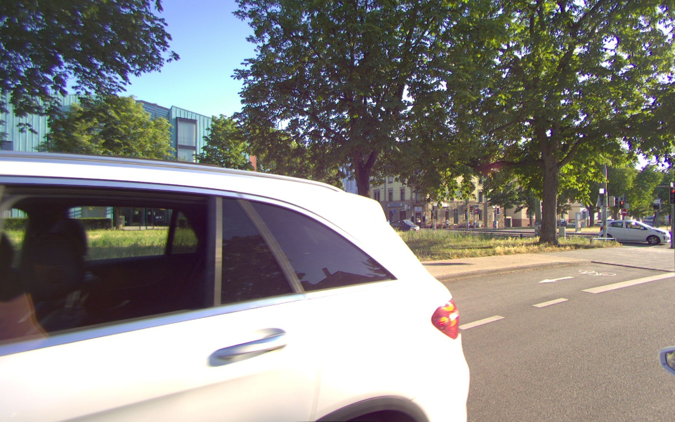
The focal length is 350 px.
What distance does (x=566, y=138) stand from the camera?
14869 mm

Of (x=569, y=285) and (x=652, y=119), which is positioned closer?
(x=569, y=285)

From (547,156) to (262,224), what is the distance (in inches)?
637

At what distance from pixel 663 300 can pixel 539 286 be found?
6.06 ft

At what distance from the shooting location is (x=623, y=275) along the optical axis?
800cm

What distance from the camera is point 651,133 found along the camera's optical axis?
14.2 m

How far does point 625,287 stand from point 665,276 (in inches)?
96.0

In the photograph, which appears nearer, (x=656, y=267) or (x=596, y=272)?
(x=596, y=272)

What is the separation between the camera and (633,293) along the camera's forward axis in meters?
6.36

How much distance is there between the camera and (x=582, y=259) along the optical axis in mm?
10606

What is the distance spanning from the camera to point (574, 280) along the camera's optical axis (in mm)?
7392

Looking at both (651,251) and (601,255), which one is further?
(651,251)

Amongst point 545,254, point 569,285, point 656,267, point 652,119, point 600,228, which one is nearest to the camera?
point 569,285

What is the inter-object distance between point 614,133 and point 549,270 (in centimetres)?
1005

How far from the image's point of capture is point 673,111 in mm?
12553

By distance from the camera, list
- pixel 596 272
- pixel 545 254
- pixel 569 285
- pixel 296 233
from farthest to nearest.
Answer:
pixel 545 254 → pixel 596 272 → pixel 569 285 → pixel 296 233

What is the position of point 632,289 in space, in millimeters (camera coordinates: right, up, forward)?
(5599, -1401, 6635)

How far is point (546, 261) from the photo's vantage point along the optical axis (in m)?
10.2

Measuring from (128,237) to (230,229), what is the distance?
635mm

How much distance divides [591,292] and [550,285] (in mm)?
676

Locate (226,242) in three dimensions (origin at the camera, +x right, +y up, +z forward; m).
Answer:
(-0.83, -0.20, 2.53)

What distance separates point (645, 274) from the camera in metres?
8.31

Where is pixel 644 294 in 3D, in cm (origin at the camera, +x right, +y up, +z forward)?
(545, -140, 619)
